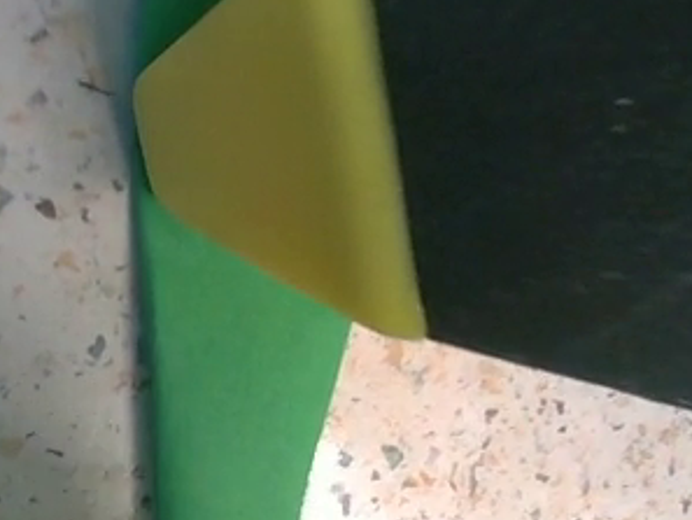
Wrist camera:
what depth is the spot at pixel column 474, row 1 at
(Unit: inches)
Roughly 2.7 inches.
what depth is the spot at pixel column 471, row 157 at
(Unit: inches)
Roughly 2.8 inches.
what depth is the green paper near column 245, row 383 at
(Unit: inches)
Roughly 4.4 inches.
